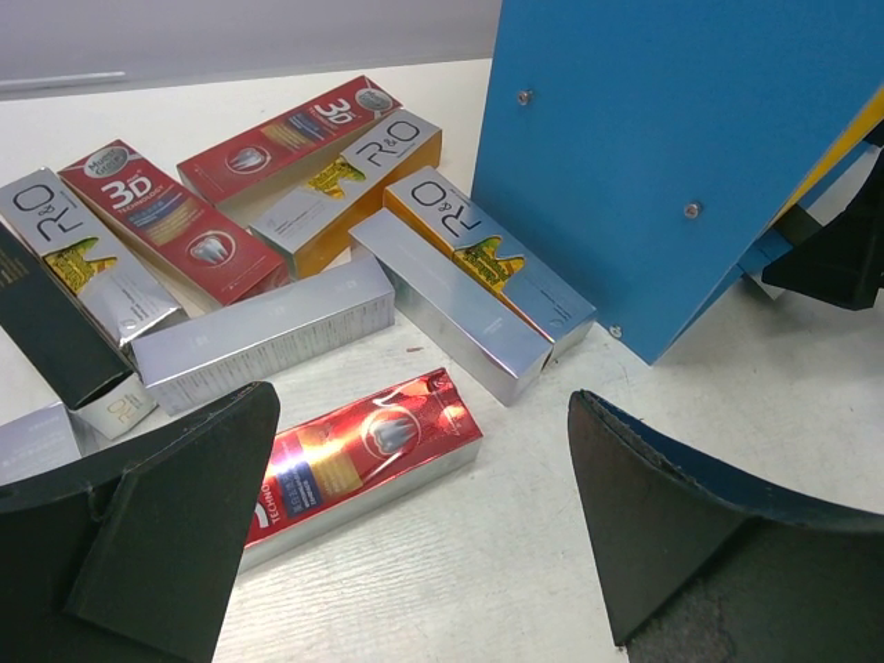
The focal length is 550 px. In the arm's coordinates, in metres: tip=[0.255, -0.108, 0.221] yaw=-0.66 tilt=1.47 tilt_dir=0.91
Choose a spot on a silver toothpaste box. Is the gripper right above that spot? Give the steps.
Silver toothpaste box: at (495, 346)
Spot straight below the gripper: (405, 560)
Gap right in the image ≈ 0.052 m
Gap up in the image ≈ 0.126 m
Image right, in the arm's axes = (cos(yaw), sin(yaw)) = (cos(-0.66), sin(-0.66)) = (0.790, -0.613)
Image up, in the arm's axes = (-sin(yaw), cos(yaw)) = (0.613, 0.790)
Move = gap right * image right + gap up * image up = 0.052 * (0.790, -0.613) + 0.126 * (0.613, 0.790) = (0.118, 0.068) m
Target = tip + move = (0.255, -0.108) + (0.118, 0.068) = (0.373, -0.040) m
Distance to move = sqrt(0.118^2 + 0.068^2) = 0.136 m
Lined up (within 0.02 m)? 0.136 >= 0.02, so no
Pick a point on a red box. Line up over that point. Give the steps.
Red box: at (163, 221)
Spot straight below the gripper: (405, 560)
Gap right in the image ≈ -0.192 m
Gap up in the image ≈ 0.221 m
Image right, in the arm's axes = (cos(yaw), sin(yaw)) = (cos(-0.66), sin(-0.66)) = (0.790, -0.613)
Image up, in the arm's axes = (-sin(yaw), cos(yaw)) = (0.613, 0.790)
Move = gap right * image right + gap up * image up = -0.192 * (0.790, -0.613) + 0.221 * (0.613, 0.790) = (-0.016, 0.292) m
Target = tip + move = (0.255, -0.108) + (-0.016, 0.292) = (0.239, 0.184) m
Distance to move = sqrt((-0.016)^2 + 0.292^2) = 0.292 m
Lined up to begin with (within 0.02 m)? 0.292 >= 0.02, so no
